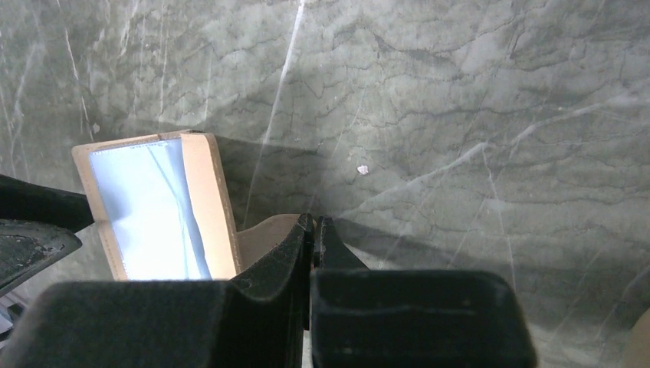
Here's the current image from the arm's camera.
camera range to the spot at pixel (x=52, y=164): 28.2 cm
the spot at pixel (x=411, y=226)/the spot at pixel (x=94, y=67) closer to camera: the spot at pixel (x=411, y=226)
point-to-point distance the spot at pixel (x=411, y=226)–the spot at pixel (x=428, y=217): 0.8 cm
camera depth of the spot at pixel (x=498, y=328): 3.0 cm
lens-to-spot at pixel (x=428, y=217) distance: 12.7 cm
camera depth of the spot at pixel (x=218, y=205): 17.3 cm
